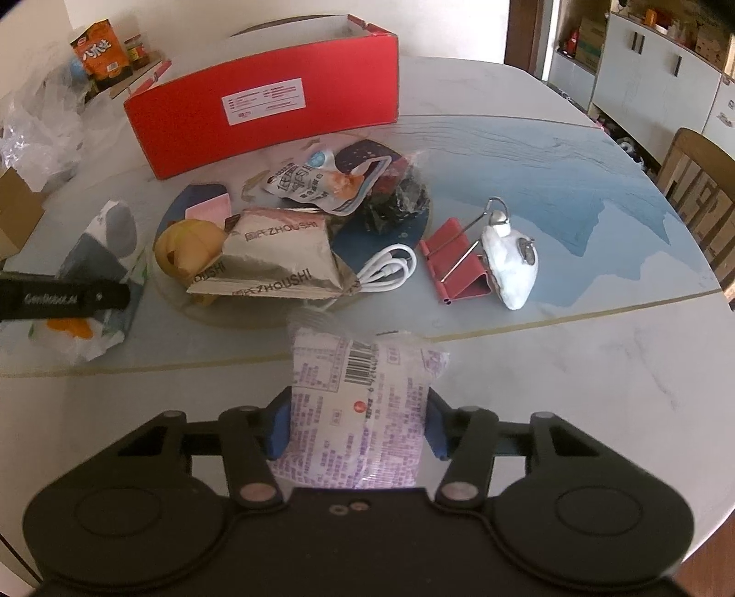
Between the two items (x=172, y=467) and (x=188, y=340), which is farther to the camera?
(x=188, y=340)

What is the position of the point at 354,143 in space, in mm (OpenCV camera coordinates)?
(-6, -175, 320)

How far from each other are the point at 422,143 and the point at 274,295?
9.44 inches

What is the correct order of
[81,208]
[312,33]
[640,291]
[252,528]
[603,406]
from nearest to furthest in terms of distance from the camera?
[252,528], [603,406], [640,291], [81,208], [312,33]

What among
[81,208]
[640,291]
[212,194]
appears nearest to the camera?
[640,291]

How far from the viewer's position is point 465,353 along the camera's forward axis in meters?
0.189

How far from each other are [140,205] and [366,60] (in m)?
0.278

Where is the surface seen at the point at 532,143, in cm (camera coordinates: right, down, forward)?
(19.4, -19.3, 31.6)

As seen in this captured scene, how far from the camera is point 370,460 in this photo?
0.380 feet

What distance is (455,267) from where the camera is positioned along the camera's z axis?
0.202m

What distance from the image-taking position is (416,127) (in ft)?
1.097

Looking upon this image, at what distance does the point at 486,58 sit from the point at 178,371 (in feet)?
4.708

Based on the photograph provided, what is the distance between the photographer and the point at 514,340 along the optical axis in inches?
7.54

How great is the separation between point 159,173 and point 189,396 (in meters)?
0.272

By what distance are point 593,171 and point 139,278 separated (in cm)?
44.7

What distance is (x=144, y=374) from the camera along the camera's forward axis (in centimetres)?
19.3

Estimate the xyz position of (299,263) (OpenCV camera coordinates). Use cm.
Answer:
(-3.3, -2.8, 18.4)

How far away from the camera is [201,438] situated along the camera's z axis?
0.080 meters

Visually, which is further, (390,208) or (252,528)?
(390,208)

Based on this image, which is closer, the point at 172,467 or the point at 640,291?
the point at 172,467

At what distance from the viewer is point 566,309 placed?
0.200 metres

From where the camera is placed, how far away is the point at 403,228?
24.5cm
